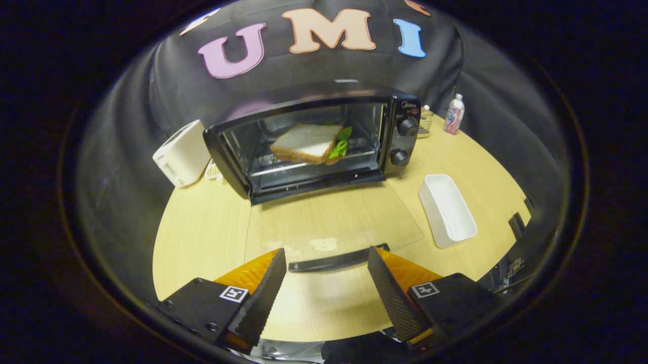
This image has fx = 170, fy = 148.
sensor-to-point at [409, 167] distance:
14.2 inches
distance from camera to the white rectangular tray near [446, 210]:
10.2 inches
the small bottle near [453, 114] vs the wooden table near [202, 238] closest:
the wooden table
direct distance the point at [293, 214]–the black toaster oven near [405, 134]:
10.0 inches
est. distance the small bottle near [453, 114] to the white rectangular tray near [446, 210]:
17.3 inches
